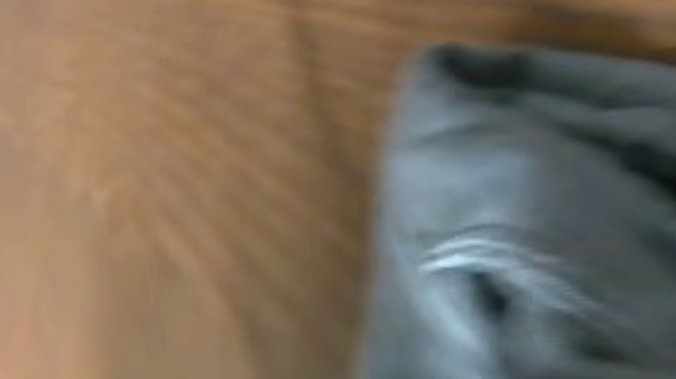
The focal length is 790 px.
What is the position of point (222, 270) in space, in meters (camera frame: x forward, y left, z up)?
(0.293, 0.040, -0.029)

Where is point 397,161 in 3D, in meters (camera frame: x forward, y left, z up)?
(0.175, -0.014, 0.006)

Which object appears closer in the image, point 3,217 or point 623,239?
point 623,239

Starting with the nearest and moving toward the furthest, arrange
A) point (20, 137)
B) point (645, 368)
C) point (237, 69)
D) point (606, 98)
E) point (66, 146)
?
point (645, 368) → point (606, 98) → point (237, 69) → point (66, 146) → point (20, 137)

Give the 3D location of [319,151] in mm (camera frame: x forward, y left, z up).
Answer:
(237, 4, 11)

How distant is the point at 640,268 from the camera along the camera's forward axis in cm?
12.2

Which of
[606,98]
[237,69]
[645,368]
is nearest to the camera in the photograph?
[645,368]

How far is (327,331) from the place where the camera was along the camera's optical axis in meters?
0.23

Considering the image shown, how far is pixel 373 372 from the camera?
19.9 cm

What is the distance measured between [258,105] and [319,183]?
0.05 metres

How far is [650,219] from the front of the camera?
125 millimetres

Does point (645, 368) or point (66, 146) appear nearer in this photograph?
point (645, 368)

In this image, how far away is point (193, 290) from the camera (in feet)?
1.04

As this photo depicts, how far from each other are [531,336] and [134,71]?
0.998 feet

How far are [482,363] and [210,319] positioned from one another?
0.17m

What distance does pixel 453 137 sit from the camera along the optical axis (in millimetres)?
158

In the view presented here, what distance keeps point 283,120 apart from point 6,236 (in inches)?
18.46

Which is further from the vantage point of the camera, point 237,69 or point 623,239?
point 237,69

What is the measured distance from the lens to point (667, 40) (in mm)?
132

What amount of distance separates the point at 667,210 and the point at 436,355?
6.1 cm

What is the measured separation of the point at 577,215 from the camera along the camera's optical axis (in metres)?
0.13

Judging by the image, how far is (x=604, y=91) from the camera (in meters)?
0.14

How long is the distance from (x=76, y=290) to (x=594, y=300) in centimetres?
38.7
